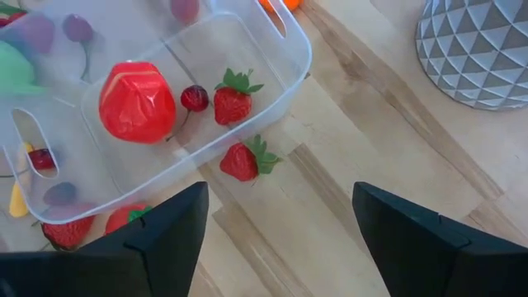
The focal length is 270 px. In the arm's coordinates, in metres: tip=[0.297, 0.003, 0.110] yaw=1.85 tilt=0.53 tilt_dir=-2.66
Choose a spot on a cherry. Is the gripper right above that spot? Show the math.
Cherry: pixel (195, 97)
Spot straight below the gripper: (292, 192)
Offset right in the image ~ -0.080 m
Offset up in the image ~ 0.078 m
Image right, in the arm's axes = (cos(yaw), sin(yaw)) = (cos(1.85), sin(1.85)) = (-0.276, 0.961)
Image up, in the arm's axes = (-sin(yaw), cos(yaw)) = (-0.961, -0.276)
Move = offset right * image right + offset up * image up = -0.080 * (-0.276, 0.961) + 0.078 * (-0.961, -0.276) = (-0.053, -0.098) m
Goal = tip + move = (0.297, 0.003) + (-0.053, -0.098) = (0.244, -0.095) m
Distance to move = sqrt((-0.053)**2 + (-0.098)**2) = 0.111 m
Lined up (within 0.02 m)? 0.111 >= 0.02, so no
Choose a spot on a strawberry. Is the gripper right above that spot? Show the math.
Strawberry: pixel (233, 96)
Spot straight below the gripper: (292, 192)
Offset right in the image ~ -0.045 m
Offset up in the image ~ 0.075 m
Image right, in the arm's axes = (cos(yaw), sin(yaw)) = (cos(1.85), sin(1.85)) = (-0.276, 0.961)
Image up, in the arm's axes = (-sin(yaw), cos(yaw)) = (-0.961, -0.276)
Move = offset right * image right + offset up * image up = -0.045 * (-0.276, 0.961) + 0.075 * (-0.961, -0.276) = (-0.060, -0.064) m
Goal = tip + move = (0.297, 0.003) + (-0.060, -0.064) = (0.237, -0.061) m
Distance to move = sqrt((-0.060)**2 + (-0.064)**2) = 0.088 m
Lined up (within 0.02 m)? 0.088 >= 0.02, so no
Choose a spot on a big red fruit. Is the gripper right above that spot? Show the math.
Big red fruit: pixel (136, 101)
Spot straight below the gripper: (292, 192)
Offset right in the image ~ -0.109 m
Offset up in the image ~ 0.063 m
Image right, in the arm's axes = (cos(yaw), sin(yaw)) = (cos(1.85), sin(1.85)) = (-0.276, 0.961)
Image up, in the arm's axes = (-sin(yaw), cos(yaw)) = (-0.961, -0.276)
Move = offset right * image right + offset up * image up = -0.109 * (-0.276, 0.961) + 0.063 * (-0.961, -0.276) = (-0.030, -0.122) m
Goal = tip + move = (0.297, 0.003) + (-0.030, -0.122) = (0.267, -0.119) m
Distance to move = sqrt((-0.030)**2 + (-0.122)**2) = 0.126 m
Lined up (within 0.02 m)? 0.126 >= 0.02, so no
